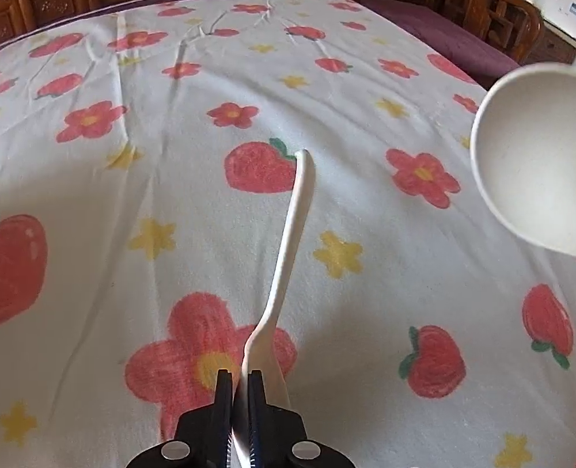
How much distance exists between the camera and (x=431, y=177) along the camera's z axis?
0.229 metres

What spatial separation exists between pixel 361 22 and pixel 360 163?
0.357 meters

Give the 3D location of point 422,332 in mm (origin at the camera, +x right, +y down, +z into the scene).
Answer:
(65, 44, 156)

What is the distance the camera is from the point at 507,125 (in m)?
0.080

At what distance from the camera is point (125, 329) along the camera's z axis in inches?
5.44

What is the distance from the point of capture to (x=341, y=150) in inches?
9.10

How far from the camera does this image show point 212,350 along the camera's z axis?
13.8 cm

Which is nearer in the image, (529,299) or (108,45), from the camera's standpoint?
(529,299)

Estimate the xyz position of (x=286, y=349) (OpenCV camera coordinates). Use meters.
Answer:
(0.000, 0.048, 0.143)

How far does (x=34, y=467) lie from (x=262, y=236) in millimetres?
153

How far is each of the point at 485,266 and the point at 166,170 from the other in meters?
0.198

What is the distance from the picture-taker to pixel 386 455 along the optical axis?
11.9 cm

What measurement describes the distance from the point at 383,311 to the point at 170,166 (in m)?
0.146

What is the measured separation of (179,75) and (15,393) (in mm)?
275

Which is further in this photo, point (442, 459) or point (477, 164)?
point (442, 459)

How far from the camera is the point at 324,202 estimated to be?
198 mm

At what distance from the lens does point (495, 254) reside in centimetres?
19.5

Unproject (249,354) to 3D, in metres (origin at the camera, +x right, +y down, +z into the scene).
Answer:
(-0.014, 0.046, 0.128)

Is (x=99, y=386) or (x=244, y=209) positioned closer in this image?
(x=99, y=386)

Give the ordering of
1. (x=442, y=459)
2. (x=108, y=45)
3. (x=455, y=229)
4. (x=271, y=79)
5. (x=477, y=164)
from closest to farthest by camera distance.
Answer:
1. (x=477, y=164)
2. (x=442, y=459)
3. (x=455, y=229)
4. (x=271, y=79)
5. (x=108, y=45)

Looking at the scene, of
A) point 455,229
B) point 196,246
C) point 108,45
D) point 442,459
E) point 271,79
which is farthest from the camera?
point 108,45

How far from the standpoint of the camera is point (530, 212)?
3.49 inches

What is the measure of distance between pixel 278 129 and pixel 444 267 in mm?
140
